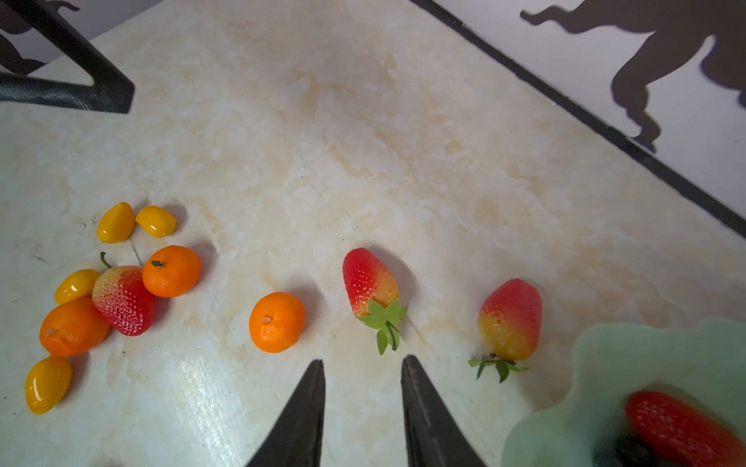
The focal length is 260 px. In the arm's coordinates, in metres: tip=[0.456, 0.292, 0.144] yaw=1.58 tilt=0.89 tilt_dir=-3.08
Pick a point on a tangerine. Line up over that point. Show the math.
Tangerine: pixel (278, 315)
Going straight down, the gripper lands at: (369, 358)
Gap right in the image: about -0.068 m
Gap up in the image: about 0.029 m
Image right, in the arm's axes = (cos(yaw), sin(yaw)) = (cos(1.58), sin(1.58)) = (-0.009, 1.000)
Image up, in the arm's axes = (-sin(yaw), cos(yaw)) = (-1.000, -0.009)
Move = gap right * image right + gap up * image up = -0.068 * (-0.009, 1.000) + 0.029 * (-1.000, -0.009) = (-0.028, -0.068) m
Goal = tip + move = (0.456, 0.292) + (-0.028, -0.068) = (0.428, 0.224) m
Distance to move = sqrt((-0.028)^2 + (-0.068)^2) = 0.074 m
Lined up already (within 0.02 m)? 0.074 >= 0.02, so no
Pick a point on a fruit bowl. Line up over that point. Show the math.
Fruit bowl: pixel (628, 359)
Going straight down, the gripper lands at: (369, 358)
Gap right in the image: about 0.155 m
Gap up in the image: about 0.001 m
Image right, in the arm's axes = (cos(yaw), sin(yaw)) = (cos(1.58), sin(1.58)) = (-0.009, 1.000)
Image up, in the arm's axes = (-sin(yaw), cos(yaw)) = (-1.000, -0.009)
Move = gap right * image right + gap up * image up = 0.155 * (-0.009, 1.000) + 0.001 * (-1.000, -0.009) = (-0.002, 0.155) m
Goal = tip + move = (0.456, 0.292) + (-0.002, 0.155) = (0.454, 0.447) m
Distance to move = sqrt((-0.002)^2 + 0.155^2) = 0.155 m
Lined up already (within 0.02 m)? 0.155 >= 0.02, so no
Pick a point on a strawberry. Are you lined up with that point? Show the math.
Strawberry: pixel (122, 299)
Going straight down, the gripper lands at: (369, 358)
Gap right in the image: about -0.203 m
Gap up in the image: about 0.042 m
Image right, in the arm's axes = (cos(yaw), sin(yaw)) = (cos(1.58), sin(1.58)) = (-0.009, 1.000)
Image up, in the arm's axes = (-sin(yaw), cos(yaw)) = (-1.000, -0.009)
Move = gap right * image right + gap up * image up = -0.203 * (-0.009, 1.000) + 0.042 * (-1.000, -0.009) = (-0.040, -0.203) m
Goal = tip + move = (0.456, 0.292) + (-0.040, -0.203) = (0.416, 0.089) m
Distance to move = sqrt((-0.040)^2 + (-0.203)^2) = 0.207 m
Lined up (within 0.02 m)? 0.207 >= 0.02, so no
